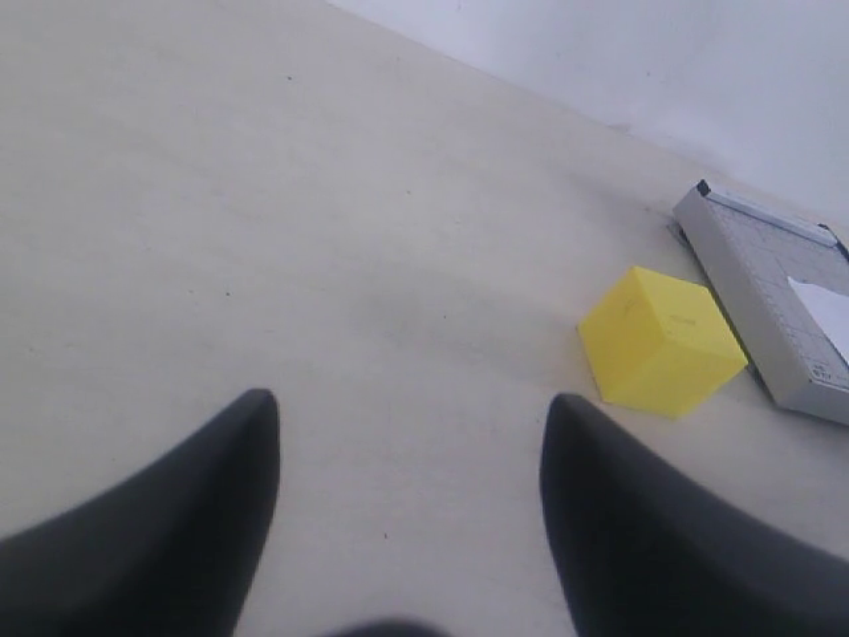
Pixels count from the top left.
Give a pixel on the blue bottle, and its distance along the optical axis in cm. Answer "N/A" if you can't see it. N/A
Locate a yellow cube with one point. Answer "N/A" if you can't see it. (x=658, y=343)
